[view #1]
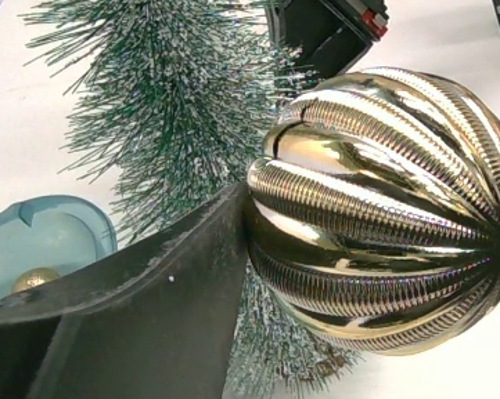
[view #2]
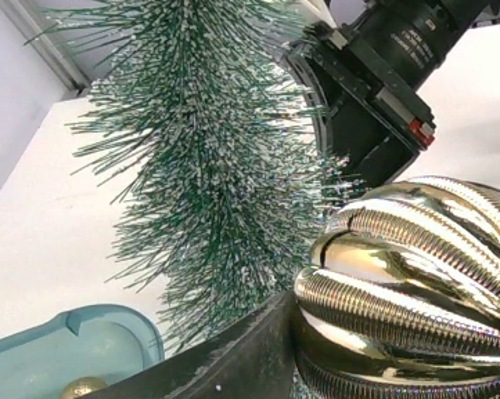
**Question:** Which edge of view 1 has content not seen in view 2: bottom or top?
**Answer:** Bottom

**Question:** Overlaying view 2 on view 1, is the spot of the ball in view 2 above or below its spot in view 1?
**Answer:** Below

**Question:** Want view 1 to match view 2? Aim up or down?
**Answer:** Up

